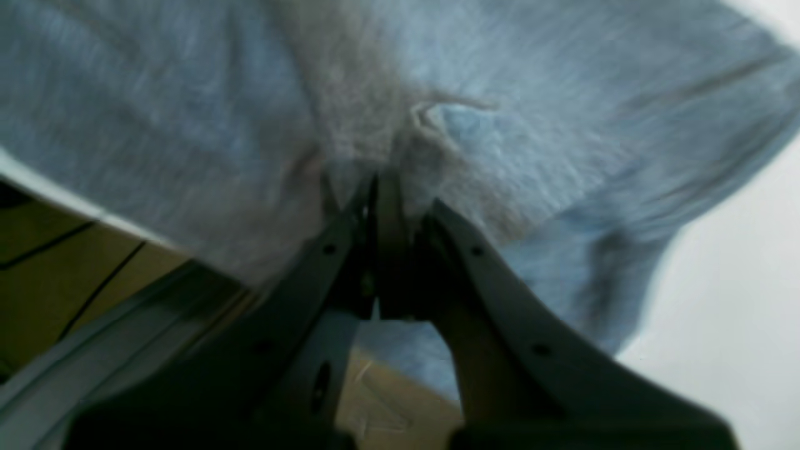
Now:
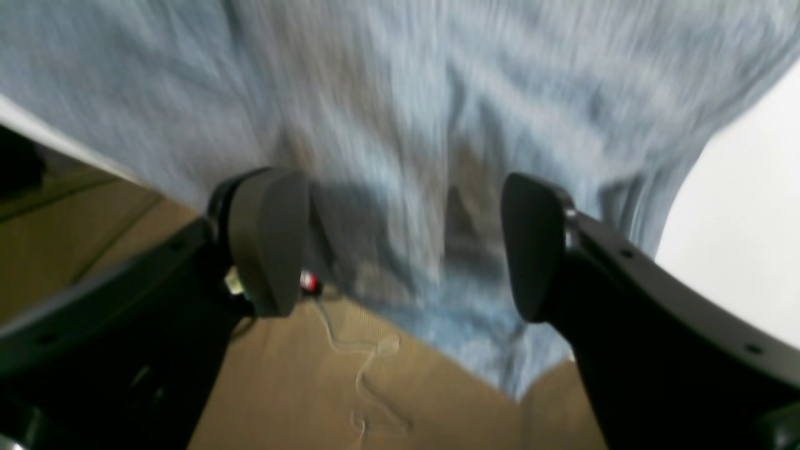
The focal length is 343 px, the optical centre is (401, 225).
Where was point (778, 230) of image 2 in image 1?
[752, 293]
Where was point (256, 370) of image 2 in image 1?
hidden
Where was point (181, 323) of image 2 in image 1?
on the gripper
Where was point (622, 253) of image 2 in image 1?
on the gripper
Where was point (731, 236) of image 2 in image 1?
[706, 298]
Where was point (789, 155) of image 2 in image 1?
[763, 225]
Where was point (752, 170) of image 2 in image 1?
[727, 239]
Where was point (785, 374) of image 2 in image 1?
on the gripper
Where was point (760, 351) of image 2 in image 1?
on the gripper
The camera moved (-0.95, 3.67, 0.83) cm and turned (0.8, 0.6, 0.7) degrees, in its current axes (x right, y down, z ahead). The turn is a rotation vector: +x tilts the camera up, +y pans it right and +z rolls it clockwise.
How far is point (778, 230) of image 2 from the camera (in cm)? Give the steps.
Match in image 1: (752, 293)
Lens distortion: too large to triangulate
Estimated depth ≈ 18.7 cm
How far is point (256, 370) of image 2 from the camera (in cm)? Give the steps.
Match in image 1: hidden, so can't triangulate
Estimated depth ≈ 113.2 cm
